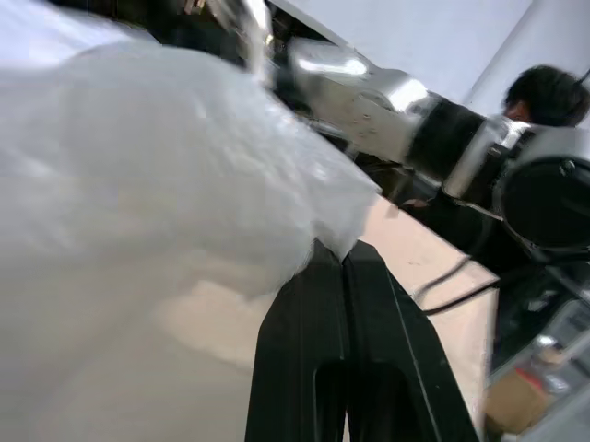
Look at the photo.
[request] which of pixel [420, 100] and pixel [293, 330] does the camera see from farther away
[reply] That's pixel [420, 100].
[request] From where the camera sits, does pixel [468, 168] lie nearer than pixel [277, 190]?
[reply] Nope
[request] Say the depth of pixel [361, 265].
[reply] Estimated at 7.5 centimeters.
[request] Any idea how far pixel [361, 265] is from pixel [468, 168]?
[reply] Just about 19.6 centimeters.
